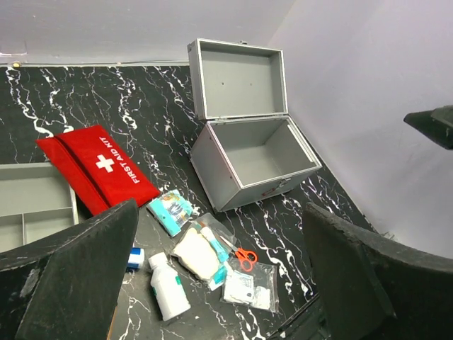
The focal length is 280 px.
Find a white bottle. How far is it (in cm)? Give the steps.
Position in the image: (165, 281)
Endpoints: (154, 255), (177, 315)
Span in the image = √((177 − 154)² + (315 − 255)²) = 64 px
Actual span ≈ 9.9 cm
Distance = focal length × actual span ÷ span in the image = 280 × 9.9 ÷ 64 = 43.3 cm
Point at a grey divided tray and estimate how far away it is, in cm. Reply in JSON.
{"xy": [38, 208], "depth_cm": 44.7}
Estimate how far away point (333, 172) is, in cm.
89.6
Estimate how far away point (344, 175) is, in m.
0.876
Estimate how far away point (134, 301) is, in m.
0.439
